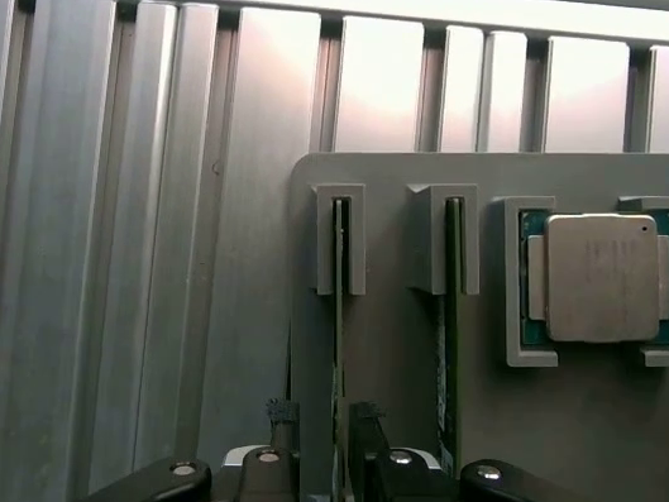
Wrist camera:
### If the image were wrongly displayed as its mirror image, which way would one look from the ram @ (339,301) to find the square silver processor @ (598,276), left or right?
left

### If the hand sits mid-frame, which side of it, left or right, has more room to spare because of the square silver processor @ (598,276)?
left

